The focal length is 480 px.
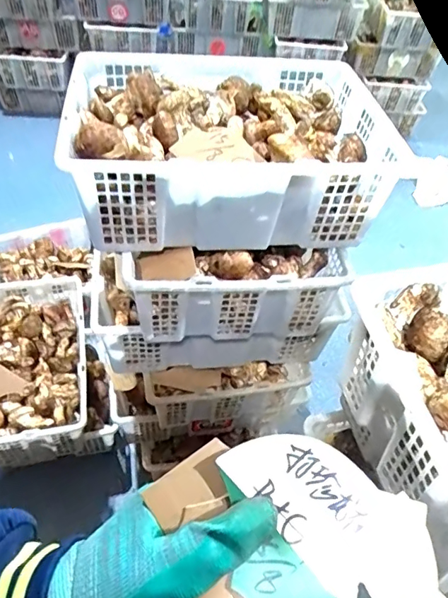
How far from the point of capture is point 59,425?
1.05 meters

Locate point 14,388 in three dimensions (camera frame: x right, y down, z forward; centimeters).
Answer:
(-47.6, 20.3, 108.1)

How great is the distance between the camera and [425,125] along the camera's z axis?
7.650ft

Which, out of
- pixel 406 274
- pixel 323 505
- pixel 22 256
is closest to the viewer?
pixel 323 505

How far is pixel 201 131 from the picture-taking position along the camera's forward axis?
65.6 cm

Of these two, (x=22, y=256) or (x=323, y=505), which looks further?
(x=22, y=256)

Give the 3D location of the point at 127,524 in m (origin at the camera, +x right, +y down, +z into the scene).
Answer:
(-0.049, 0.115, 0.243)

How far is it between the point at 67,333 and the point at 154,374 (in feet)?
1.09

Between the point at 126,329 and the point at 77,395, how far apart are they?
1.223ft

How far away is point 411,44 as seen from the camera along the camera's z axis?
2.06m

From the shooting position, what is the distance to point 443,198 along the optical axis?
2143 mm

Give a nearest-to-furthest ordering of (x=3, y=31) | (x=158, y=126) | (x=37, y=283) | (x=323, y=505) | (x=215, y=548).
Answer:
(x=215, y=548)
(x=323, y=505)
(x=158, y=126)
(x=37, y=283)
(x=3, y=31)

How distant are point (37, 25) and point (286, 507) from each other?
6.999ft

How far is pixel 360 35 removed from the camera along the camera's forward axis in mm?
2116

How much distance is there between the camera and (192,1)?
6.275 ft

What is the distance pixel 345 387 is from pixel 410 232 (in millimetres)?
1718

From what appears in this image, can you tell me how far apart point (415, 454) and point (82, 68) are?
0.72 m

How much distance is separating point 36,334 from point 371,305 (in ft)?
3.07

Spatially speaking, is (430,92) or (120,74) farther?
(430,92)

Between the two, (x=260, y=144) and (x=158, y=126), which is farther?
(x=260, y=144)

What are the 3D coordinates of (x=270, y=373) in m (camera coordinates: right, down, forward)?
(0.103, 0.163, 1.039)

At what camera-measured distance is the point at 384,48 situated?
2.06m

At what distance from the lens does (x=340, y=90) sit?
0.81m
